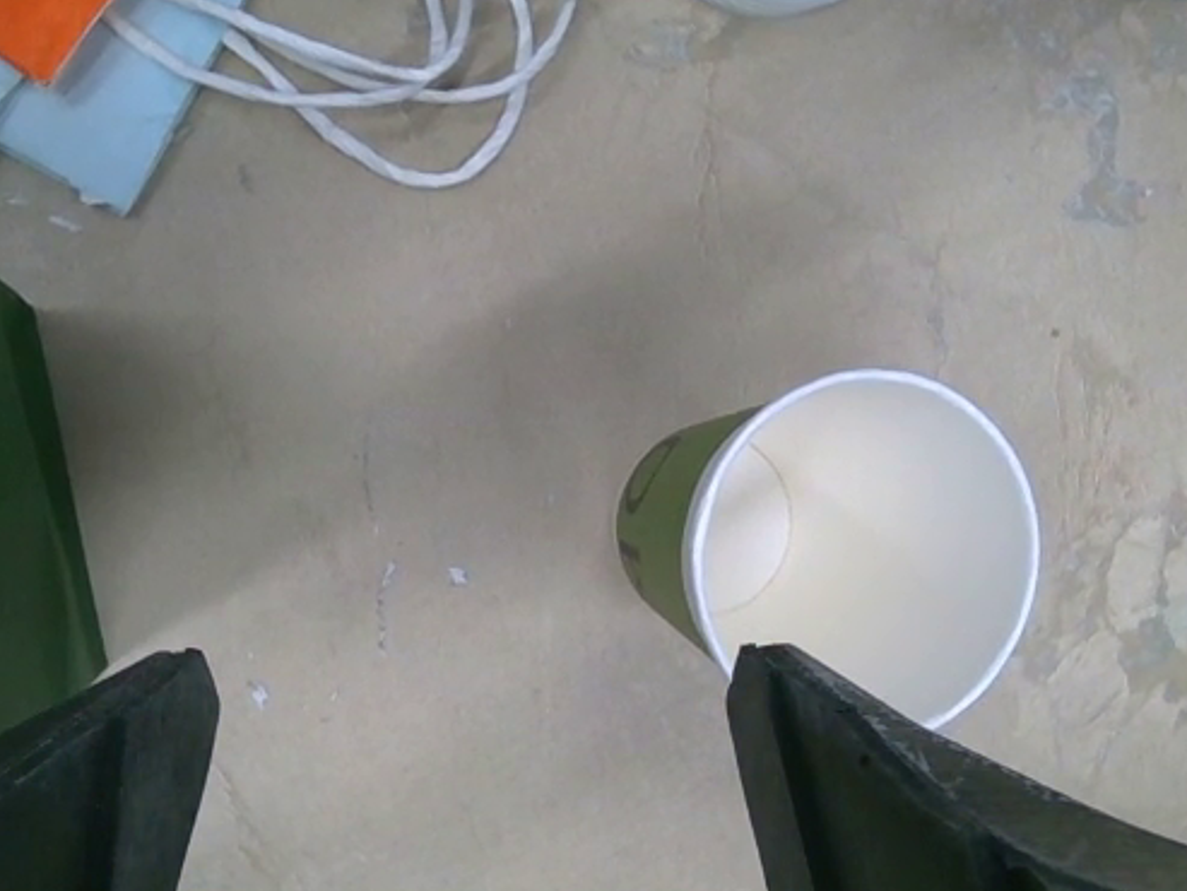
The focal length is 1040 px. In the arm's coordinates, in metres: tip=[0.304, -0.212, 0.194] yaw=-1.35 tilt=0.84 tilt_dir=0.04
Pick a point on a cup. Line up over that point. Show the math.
Cup: at (824, 518)
Going straight down, the gripper lands at: (387, 570)
Error right in the picture ≈ 0.138 m
Error up in the picture ≈ 0.017 m
Picture right, in the arm's axes = (cos(yaw), sin(yaw)) = (cos(-1.35), sin(-1.35)) = (0.219, -0.976)
Picture up, in the arm's axes = (-sin(yaw), cos(yaw)) = (0.976, 0.219)
Move = error right × picture right + error up × picture up = 0.138 × (0.219, -0.976) + 0.017 × (0.976, 0.219) = (0.047, -0.131) m
Target = tip + move = (0.304, -0.212) + (0.047, -0.131) = (0.351, -0.343) m
Distance to move = √(0.047² + (-0.131)²) = 0.139 m
Lined up to begin with (within 0.02 m)? 0.139 ≥ 0.02, so no
